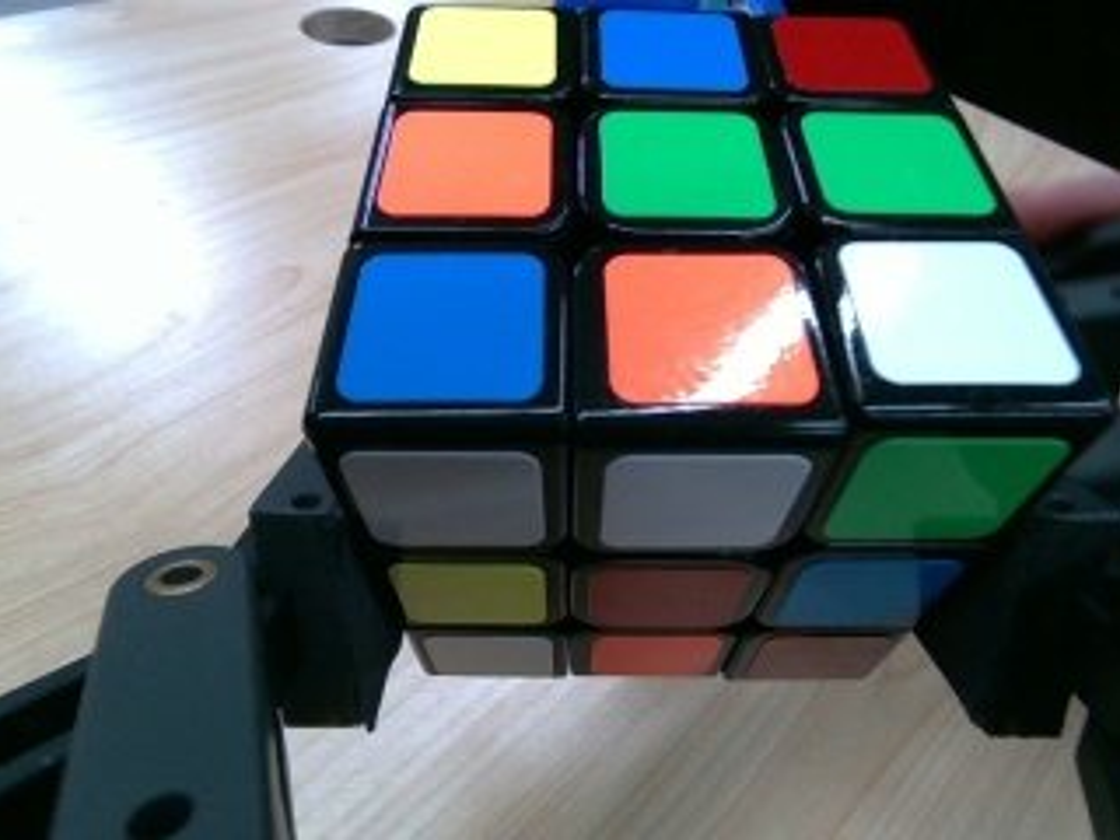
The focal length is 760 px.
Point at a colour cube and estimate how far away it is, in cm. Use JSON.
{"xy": [708, 393], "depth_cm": 6.2}
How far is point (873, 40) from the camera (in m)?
0.09
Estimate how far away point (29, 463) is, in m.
0.20
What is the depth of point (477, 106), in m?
0.08
